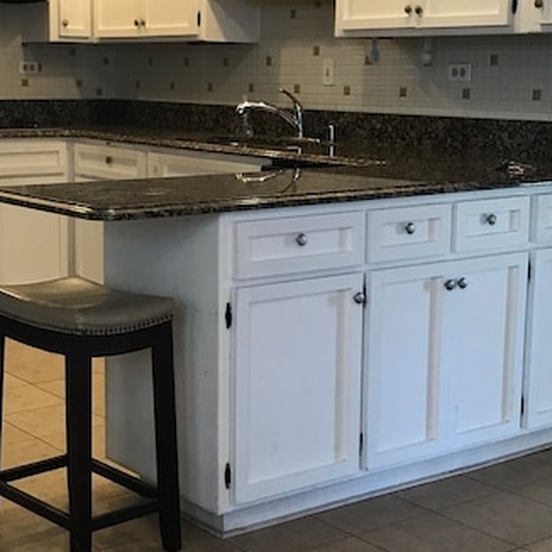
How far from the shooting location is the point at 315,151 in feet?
16.1

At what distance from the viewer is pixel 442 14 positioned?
4206mm

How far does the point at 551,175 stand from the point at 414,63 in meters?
1.24

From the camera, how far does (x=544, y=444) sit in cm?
396

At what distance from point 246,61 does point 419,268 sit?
101 inches

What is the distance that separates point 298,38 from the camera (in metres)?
5.35

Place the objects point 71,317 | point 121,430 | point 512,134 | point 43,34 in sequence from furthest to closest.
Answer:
point 43,34 > point 512,134 > point 121,430 > point 71,317

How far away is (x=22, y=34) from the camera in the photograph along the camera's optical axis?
6175 millimetres

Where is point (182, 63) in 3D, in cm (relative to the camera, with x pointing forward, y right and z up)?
(608, -48, 109)

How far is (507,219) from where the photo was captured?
357 cm

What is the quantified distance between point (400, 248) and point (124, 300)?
84 centimetres

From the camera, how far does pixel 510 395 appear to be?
12.2 feet

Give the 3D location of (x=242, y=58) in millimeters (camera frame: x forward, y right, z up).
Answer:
(5674, -159, 1038)

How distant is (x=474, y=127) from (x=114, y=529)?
2.22 meters

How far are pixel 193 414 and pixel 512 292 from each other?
1.13 meters

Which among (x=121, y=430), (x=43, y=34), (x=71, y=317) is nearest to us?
(x=71, y=317)

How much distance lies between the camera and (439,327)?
11.3 ft

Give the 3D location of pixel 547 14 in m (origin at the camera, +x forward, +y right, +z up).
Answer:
(3.90, 0.87, 0.84)

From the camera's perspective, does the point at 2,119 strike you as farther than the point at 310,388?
Yes

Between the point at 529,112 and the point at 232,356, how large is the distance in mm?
1901

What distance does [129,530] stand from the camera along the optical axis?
3134mm

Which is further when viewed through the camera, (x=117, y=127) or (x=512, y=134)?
(x=117, y=127)
